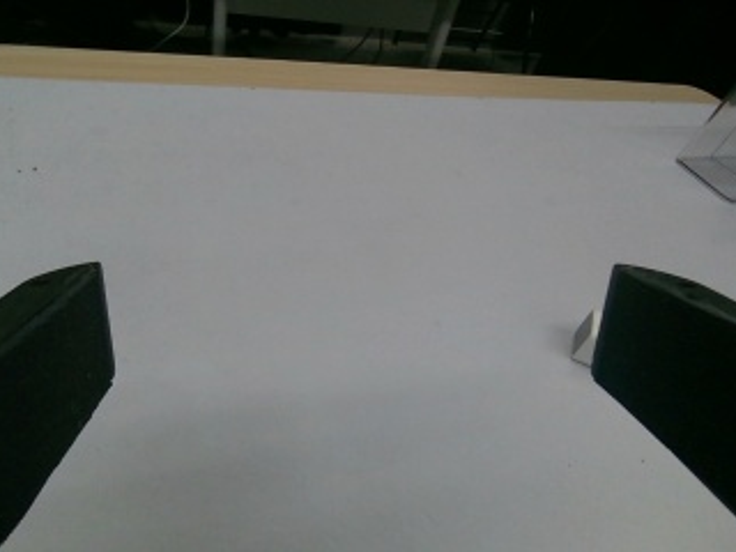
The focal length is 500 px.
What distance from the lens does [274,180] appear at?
0.965 ft

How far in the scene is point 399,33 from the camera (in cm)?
225.7

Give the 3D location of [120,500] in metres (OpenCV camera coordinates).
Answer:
(-0.081, 0.073, 0.155)

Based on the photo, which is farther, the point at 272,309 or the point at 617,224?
the point at 617,224

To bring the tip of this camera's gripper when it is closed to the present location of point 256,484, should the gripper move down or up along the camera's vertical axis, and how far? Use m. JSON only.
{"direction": "down", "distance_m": 0.071}

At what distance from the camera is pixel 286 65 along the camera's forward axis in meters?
0.453

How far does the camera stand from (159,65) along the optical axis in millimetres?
399

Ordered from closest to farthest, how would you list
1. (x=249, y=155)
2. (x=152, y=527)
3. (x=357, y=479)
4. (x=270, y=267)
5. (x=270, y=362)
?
(x=152, y=527), (x=357, y=479), (x=270, y=362), (x=270, y=267), (x=249, y=155)

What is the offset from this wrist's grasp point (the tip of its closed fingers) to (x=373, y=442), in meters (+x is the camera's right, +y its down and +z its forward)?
(0.003, 0.062, 0.082)

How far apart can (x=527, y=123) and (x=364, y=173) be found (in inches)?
7.37

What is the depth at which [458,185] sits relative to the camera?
339 millimetres

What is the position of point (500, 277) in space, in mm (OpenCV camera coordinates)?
(72, 1, 282)

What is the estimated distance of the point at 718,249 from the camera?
1.181ft

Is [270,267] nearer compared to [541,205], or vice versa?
[270,267]

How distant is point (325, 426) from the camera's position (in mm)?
193

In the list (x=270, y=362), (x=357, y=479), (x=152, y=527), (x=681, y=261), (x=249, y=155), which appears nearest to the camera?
(x=152, y=527)

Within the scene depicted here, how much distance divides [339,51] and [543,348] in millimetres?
2039

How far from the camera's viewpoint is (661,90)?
63.0 cm

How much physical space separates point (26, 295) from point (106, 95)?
0.302 m

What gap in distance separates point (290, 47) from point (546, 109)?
1769mm

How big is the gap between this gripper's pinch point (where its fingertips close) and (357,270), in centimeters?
14.6

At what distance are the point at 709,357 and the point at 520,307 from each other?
0.632 feet

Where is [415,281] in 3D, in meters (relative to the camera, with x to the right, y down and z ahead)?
(0.024, 0.003, 0.263)

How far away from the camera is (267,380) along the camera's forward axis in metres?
0.200

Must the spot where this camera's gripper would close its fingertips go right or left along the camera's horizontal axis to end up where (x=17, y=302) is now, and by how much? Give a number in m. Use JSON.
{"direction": "left", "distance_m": 0.050}

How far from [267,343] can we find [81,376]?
139 millimetres

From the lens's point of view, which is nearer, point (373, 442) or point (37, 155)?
point (373, 442)
